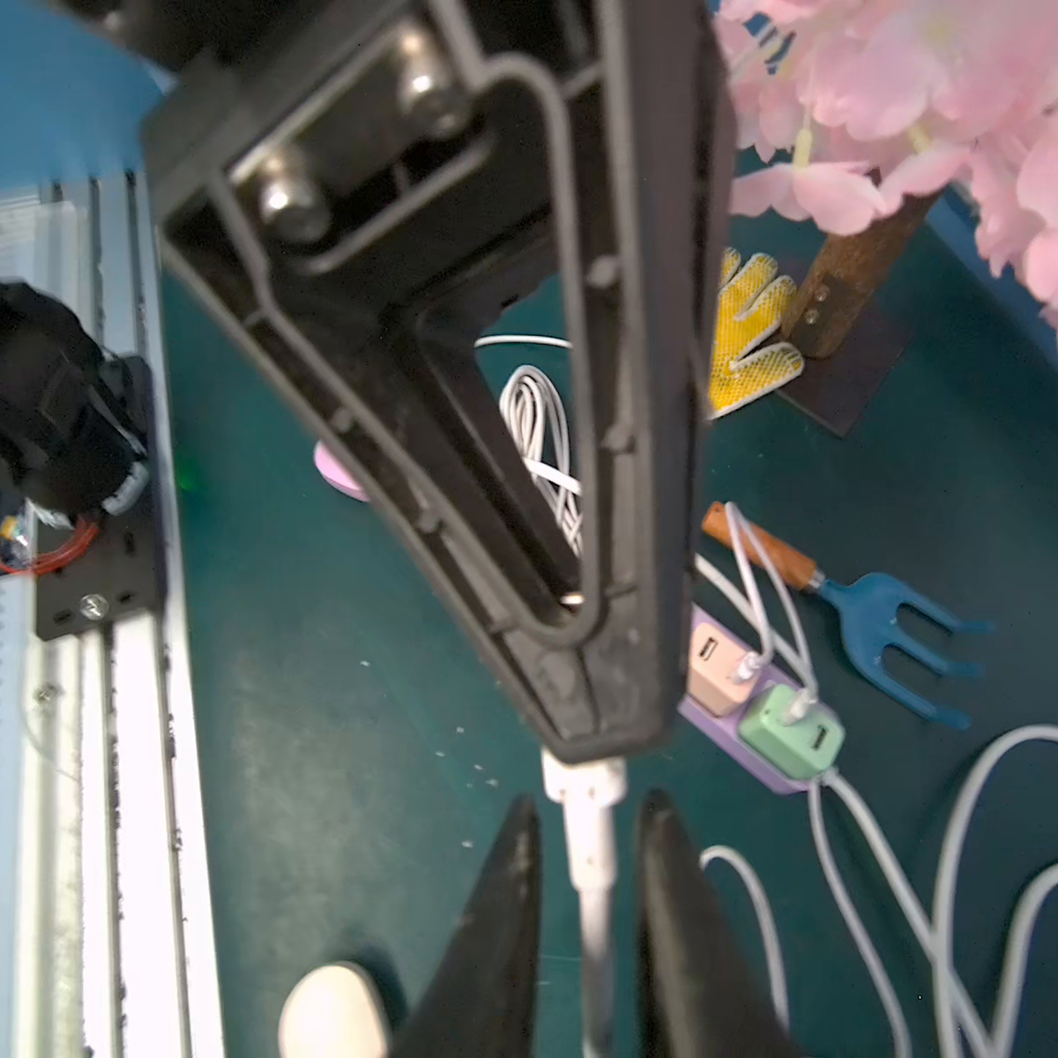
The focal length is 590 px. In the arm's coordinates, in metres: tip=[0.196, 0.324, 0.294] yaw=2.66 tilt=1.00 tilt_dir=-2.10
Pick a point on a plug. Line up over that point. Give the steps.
Plug: pixel (720, 651)
Where the gripper would land: (581, 833)
Gap right in the picture: about 0.095 m
Gap up in the picture: about 0.095 m
Picture right, in the arm's axes = (cos(yaw), sin(yaw)) = (cos(2.66), sin(2.66)) = (-0.886, 0.463)
Picture up, in the arm's axes = (-sin(yaw), cos(yaw)) = (-0.463, -0.886)
Move = gap right * picture right + gap up * picture up = 0.095 * (-0.886, 0.463) + 0.095 * (-0.463, -0.886) = (-0.128, -0.040) m
New position = tip + move = (0.196, 0.324) + (-0.128, -0.040) = (0.068, 0.284) m
Distance to move = sqrt((-0.128)^2 + (-0.040)^2) = 0.134 m
Lined up before moving (within 0.02 m)? 0.134 >= 0.02, so no
